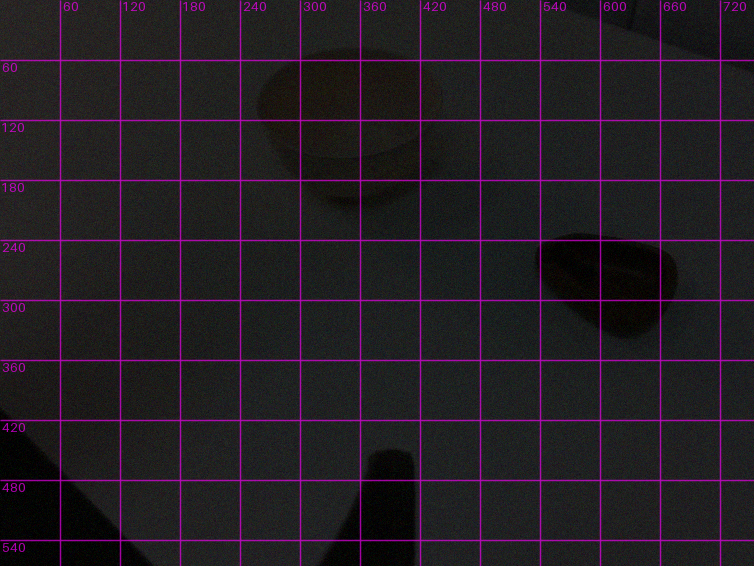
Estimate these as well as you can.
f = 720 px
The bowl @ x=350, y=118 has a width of 13.4 cm.
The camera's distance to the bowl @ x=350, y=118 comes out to 63.0 cm.
